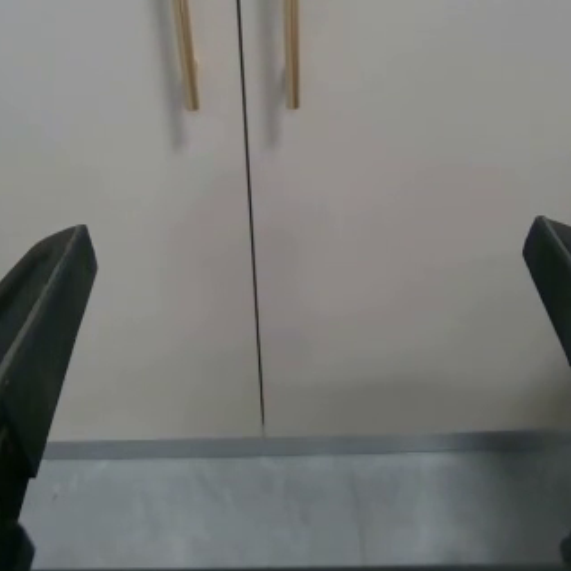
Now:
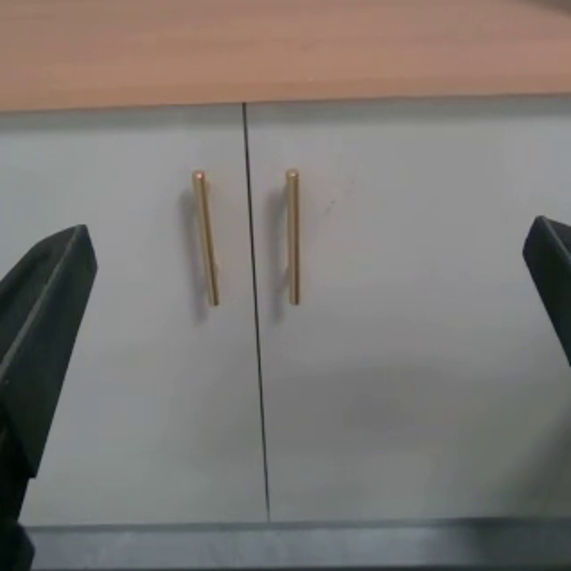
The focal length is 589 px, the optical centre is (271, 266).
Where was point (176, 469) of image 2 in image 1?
[155, 364]
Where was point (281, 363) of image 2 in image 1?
[276, 210]
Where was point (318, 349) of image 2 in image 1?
[321, 189]
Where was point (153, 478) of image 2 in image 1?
[128, 377]
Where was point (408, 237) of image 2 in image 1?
[433, 19]
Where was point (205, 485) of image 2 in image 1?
[189, 387]
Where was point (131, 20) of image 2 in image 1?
out of view
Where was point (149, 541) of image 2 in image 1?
[128, 468]
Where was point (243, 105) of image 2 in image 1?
out of view
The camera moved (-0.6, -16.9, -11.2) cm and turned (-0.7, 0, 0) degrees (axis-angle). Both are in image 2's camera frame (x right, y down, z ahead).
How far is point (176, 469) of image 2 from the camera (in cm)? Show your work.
In image 1: (155, 364)
Lens distortion: small
Without the rotation = (155, 364) rotated by (0.7, 0, 0) degrees = (155, 357)
Parallax in y = 357 - 469 = -112 px
Pixels from centre = 357 - 266 = 91 px
Depth = (focal length * move down - pixels from centre * move ahead) / parallax = (589 * (-16.9) - 91 * (-11.2)) / (-112) = (-9954.1 - (-1019.2)) / (-112) = -8934.9 / (-112) = 79.8 cm
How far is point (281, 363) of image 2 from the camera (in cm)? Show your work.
In image 1: (276, 210)
Lens distortion: small
Without the rotation = (276, 210) rotated by (0.7, 0, 0) degrees = (276, 203)
Parallax in y = 203 - 363 = -160 px
Pixels from centre = 203 - 266 = -63 px
Depth = (focal length * move down - pixels from centre * move ahead) / parallax = (589 * (-16.9) - (-63) * (-11.2)) / (-160) = (-9954.1 - 705.6) / (-160) = -10659.7 / (-160) = 66.6 cm
